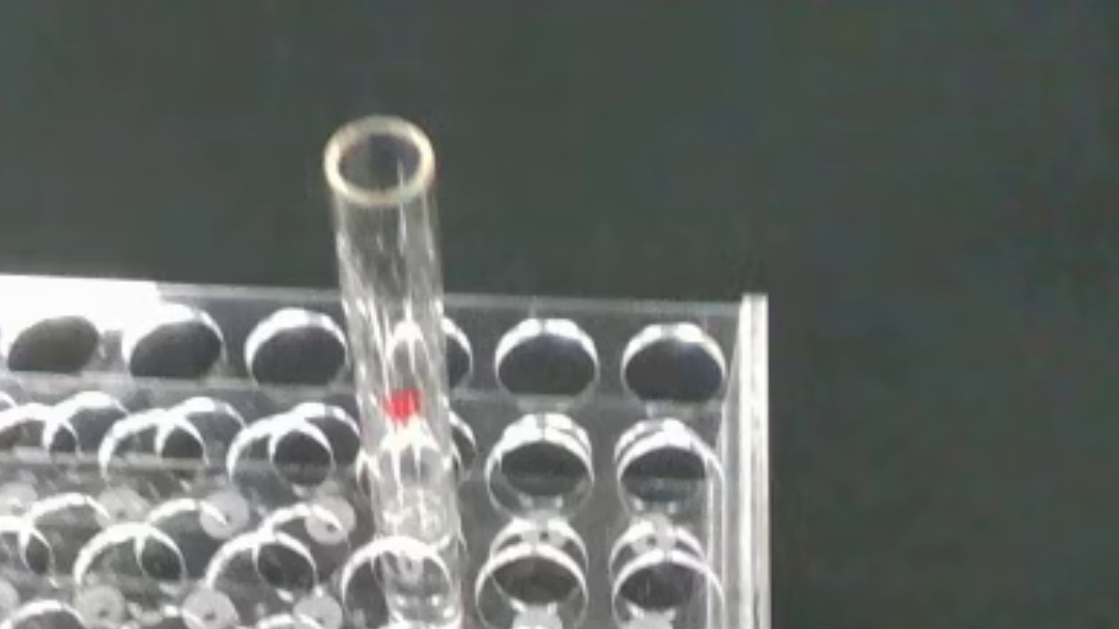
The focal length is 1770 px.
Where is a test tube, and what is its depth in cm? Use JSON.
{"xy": [381, 166], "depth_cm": 26.2}
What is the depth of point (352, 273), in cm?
27.2
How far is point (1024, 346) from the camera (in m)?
0.419
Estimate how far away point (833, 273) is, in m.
0.432
